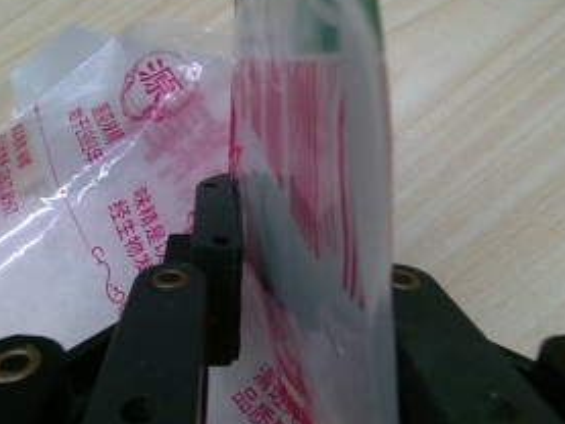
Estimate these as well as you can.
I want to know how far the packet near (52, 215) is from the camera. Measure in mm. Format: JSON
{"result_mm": 118}
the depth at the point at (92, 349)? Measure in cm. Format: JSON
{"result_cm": 6.4}
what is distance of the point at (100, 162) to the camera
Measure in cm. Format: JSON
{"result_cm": 12.7}
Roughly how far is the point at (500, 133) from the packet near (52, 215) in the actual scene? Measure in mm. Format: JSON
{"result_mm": 125}
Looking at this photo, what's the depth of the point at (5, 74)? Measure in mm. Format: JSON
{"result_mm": 152}
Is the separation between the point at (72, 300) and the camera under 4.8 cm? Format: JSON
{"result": false}
